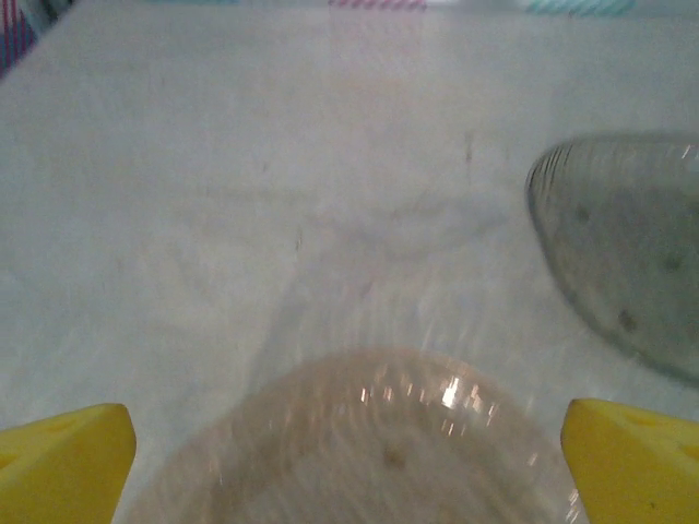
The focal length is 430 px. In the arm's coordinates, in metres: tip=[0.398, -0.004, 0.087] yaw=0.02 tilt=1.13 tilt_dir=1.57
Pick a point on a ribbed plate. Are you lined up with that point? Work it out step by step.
Ribbed plate: pixel (615, 199)
Where the gripper would land if it went straight down: (340, 490)
Gap right in the image ~ 0.148 m
Gap up in the image ~ 0.138 m
Image right, in the arm's axes = (cos(yaw), sin(yaw)) = (cos(0.02), sin(0.02)) = (1.000, 0.020)
Image up, in the arm's axes = (-sin(yaw), cos(yaw)) = (-0.020, 1.000)
Move = gap right * image right + gap up * image up = 0.148 * (1.000, 0.020) + 0.138 * (-0.020, 1.000) = (0.145, 0.141) m
New position = tip + move = (0.398, -0.004) + (0.145, 0.141) = (0.543, 0.137) m
Distance to move = sqrt(0.145**2 + 0.141**2) = 0.202 m
Lined up (within 0.02 m)? 0.202 >= 0.02, so no
